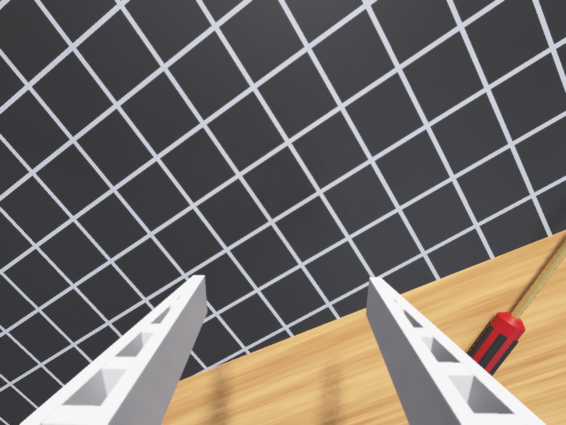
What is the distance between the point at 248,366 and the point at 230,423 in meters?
0.05

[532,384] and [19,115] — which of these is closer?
[19,115]

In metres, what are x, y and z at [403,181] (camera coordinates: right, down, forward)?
(0.061, -0.015, 0.143)

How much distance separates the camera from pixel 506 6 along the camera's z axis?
121 mm

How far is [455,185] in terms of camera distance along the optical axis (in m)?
0.14

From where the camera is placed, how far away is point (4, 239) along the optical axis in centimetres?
15.8

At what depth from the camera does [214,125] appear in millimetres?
138

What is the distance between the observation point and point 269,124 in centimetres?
13.7

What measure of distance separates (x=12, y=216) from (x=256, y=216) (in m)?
0.13

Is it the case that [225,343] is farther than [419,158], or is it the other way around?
[225,343]

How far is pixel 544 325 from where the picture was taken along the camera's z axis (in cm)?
16.4

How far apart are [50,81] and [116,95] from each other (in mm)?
31

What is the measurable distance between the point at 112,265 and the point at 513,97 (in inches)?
8.70

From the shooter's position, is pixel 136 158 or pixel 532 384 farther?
pixel 532 384

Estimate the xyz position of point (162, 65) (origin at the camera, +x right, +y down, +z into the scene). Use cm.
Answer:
(-5.6, -6.8, 13.1)

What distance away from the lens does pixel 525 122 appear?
0.440ft

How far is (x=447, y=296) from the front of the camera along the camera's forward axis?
161 mm
